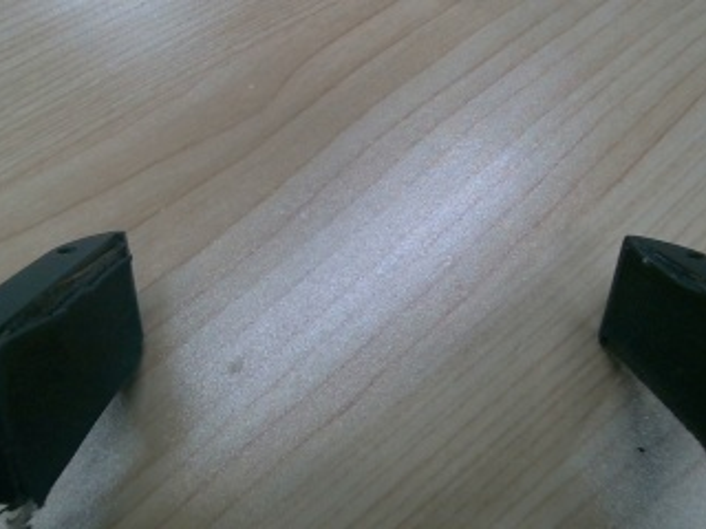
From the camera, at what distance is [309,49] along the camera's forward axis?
12.6 centimetres

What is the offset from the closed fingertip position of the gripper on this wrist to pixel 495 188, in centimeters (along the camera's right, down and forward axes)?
(2.6, -2.0, 0.0)

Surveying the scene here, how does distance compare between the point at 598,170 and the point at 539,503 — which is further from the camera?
the point at 598,170

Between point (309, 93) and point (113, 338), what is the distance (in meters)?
0.076

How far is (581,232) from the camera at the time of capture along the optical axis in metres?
0.109

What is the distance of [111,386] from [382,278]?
0.055 metres

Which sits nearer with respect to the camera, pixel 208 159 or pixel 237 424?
pixel 237 424

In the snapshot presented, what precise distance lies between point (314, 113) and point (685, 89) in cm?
9.7

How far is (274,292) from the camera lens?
0.100 metres

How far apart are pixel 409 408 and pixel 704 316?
0.050 metres

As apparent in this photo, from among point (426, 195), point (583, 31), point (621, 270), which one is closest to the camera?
point (621, 270)

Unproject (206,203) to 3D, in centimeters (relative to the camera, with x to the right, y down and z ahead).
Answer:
(-3.3, -1.4, 10.7)

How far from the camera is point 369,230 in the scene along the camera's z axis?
106 mm

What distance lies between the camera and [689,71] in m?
0.129

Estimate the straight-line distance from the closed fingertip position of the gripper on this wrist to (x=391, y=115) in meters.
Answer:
0.040

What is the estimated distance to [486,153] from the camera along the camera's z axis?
116 millimetres

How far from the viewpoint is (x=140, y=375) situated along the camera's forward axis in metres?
0.092

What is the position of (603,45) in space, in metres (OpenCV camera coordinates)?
(0.068, -0.060, 0.131)

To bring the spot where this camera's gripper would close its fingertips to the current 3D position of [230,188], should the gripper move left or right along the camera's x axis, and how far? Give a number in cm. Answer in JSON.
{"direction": "left", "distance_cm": 3.5}

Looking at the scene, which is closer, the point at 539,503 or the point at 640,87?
the point at 539,503

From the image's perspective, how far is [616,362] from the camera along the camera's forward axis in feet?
0.320

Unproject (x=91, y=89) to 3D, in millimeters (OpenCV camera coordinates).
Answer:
(-66, -44, 118)

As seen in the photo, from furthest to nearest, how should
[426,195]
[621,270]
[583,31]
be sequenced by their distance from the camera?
[583,31]
[426,195]
[621,270]

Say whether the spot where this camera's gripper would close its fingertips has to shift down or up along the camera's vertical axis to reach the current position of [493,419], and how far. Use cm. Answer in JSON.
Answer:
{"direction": "down", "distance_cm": 2.8}

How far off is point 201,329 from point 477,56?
9.9 centimetres

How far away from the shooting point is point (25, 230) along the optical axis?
0.102 meters

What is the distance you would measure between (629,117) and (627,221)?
30 mm
